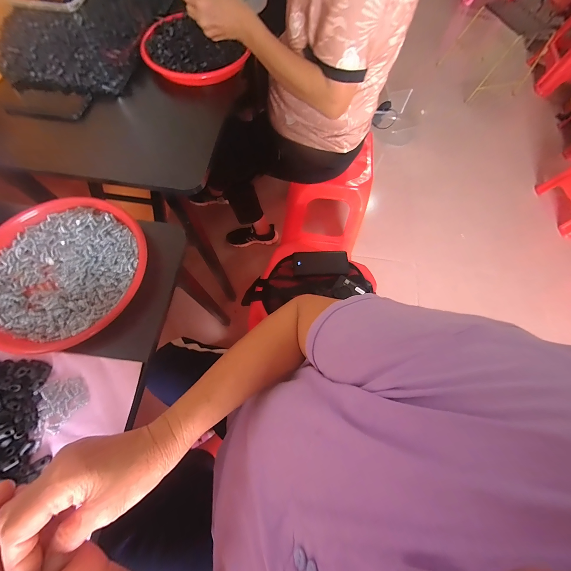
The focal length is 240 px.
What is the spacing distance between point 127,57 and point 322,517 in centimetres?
84.0

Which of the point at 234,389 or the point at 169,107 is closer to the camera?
the point at 234,389

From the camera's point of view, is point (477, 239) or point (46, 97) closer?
point (46, 97)

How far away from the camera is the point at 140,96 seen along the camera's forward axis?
555 millimetres

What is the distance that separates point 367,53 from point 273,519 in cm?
67.9

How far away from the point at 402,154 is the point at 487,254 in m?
0.85

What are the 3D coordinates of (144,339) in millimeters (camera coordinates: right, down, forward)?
(-208, 79, 361)

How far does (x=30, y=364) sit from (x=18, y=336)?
42 mm

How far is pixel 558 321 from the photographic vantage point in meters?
1.23

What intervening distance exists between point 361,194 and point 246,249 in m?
0.63

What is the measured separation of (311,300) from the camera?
0.35 metres

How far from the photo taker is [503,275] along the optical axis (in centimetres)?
131.1

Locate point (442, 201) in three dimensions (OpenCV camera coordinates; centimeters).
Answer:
(84.6, -45.4, 132.3)

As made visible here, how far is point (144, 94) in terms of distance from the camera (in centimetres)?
56.0

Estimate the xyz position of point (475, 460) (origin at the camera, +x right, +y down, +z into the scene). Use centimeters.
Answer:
(10.3, 9.5, 13.3)

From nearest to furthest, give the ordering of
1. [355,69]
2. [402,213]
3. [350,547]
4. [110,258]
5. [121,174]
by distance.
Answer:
[350,547]
[110,258]
[355,69]
[121,174]
[402,213]

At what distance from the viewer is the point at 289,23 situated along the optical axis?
49.0 centimetres

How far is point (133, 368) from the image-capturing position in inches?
12.87

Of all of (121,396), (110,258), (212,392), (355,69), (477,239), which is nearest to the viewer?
(212,392)

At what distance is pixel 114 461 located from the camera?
208 millimetres

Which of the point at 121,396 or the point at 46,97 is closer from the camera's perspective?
the point at 121,396

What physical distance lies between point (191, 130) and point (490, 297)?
1609mm

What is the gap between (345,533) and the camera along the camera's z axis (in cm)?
16.9
